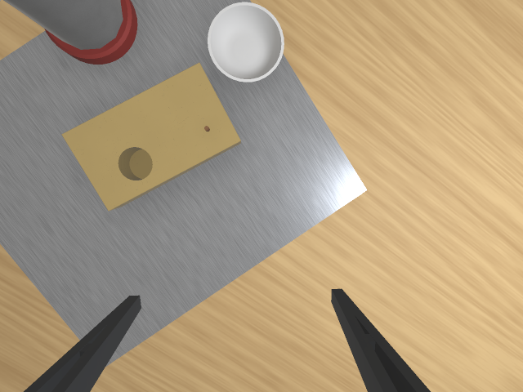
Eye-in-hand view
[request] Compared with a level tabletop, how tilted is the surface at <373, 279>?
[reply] 0 deg
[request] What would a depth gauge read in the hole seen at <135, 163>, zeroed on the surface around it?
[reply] 31 millimetres
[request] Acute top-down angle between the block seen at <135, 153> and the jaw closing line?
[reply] 26 deg
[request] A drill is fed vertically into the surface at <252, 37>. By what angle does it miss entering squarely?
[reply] 1 deg
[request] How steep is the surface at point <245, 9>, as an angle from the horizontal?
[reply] 65 deg
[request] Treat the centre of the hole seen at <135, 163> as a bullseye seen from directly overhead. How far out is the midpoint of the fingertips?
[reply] 116 millimetres
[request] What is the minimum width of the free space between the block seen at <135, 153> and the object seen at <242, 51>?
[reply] 13 millimetres
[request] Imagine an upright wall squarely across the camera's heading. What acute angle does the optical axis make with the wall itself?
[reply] 7 deg
